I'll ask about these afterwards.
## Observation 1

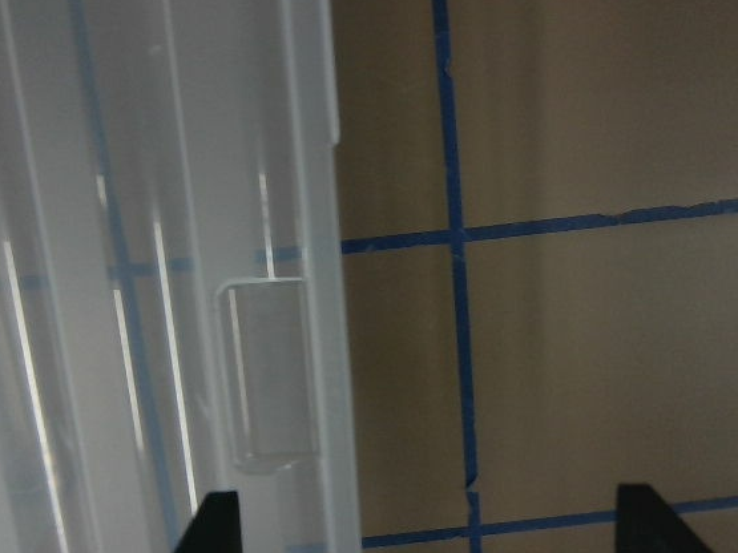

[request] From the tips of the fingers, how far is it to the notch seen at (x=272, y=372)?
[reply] roughly 312 millimetres
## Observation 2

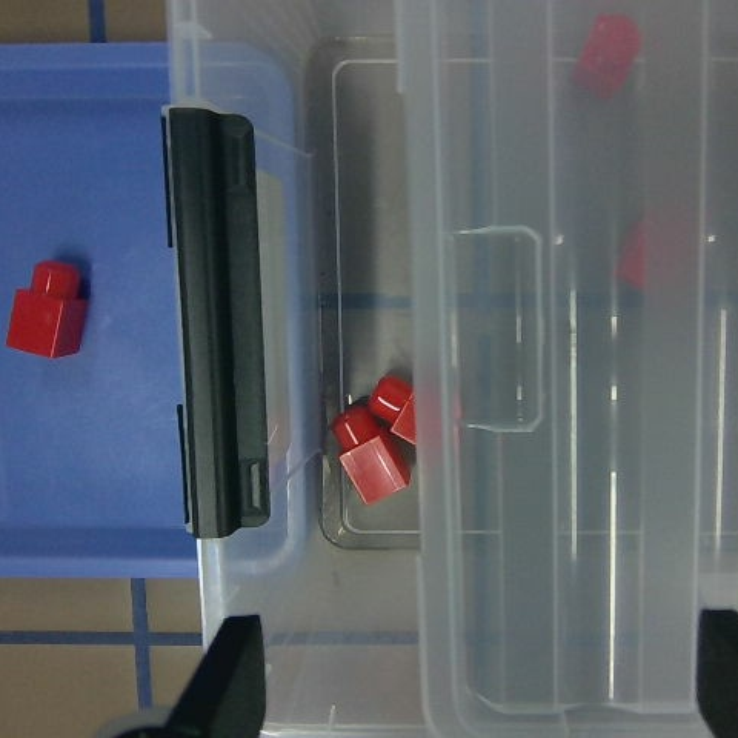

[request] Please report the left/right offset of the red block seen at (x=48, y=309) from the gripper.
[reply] left by 248 millimetres
